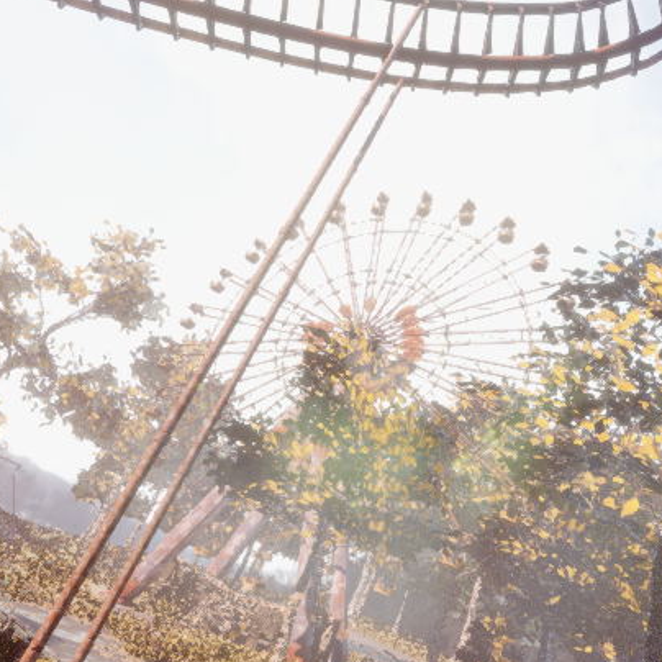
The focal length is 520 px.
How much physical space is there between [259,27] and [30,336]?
5284cm

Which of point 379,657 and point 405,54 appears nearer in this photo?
point 405,54

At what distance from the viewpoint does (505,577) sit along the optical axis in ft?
197

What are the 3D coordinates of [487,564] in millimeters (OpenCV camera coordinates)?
(16721, 24646, 53664)

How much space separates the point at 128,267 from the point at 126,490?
65.1 m

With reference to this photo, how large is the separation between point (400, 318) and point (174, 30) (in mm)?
40022

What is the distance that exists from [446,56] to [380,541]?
23475 mm

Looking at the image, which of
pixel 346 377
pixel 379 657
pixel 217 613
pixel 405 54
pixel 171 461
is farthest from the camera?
pixel 171 461

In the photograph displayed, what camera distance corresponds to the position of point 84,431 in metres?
77.7

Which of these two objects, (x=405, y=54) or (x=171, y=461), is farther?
(x=171, y=461)

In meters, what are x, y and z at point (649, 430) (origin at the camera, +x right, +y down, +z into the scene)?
(15.53, 4.83, 23.59)

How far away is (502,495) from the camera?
62230 millimetres

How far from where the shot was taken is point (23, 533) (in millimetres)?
56962

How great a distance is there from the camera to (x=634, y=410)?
2254 cm

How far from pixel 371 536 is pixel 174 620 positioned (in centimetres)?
2039

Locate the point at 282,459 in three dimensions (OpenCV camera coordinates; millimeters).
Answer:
(-2170, 6290, 26275)

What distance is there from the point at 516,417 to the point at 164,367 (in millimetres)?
40962

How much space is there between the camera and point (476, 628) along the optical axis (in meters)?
50.3

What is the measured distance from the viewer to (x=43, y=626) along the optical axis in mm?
6641

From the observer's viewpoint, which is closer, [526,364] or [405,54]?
[405,54]

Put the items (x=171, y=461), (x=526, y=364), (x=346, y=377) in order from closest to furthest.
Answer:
(x=526, y=364)
(x=346, y=377)
(x=171, y=461)

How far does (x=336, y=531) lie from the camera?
87.9ft

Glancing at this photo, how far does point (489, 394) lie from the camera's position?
1083 inches
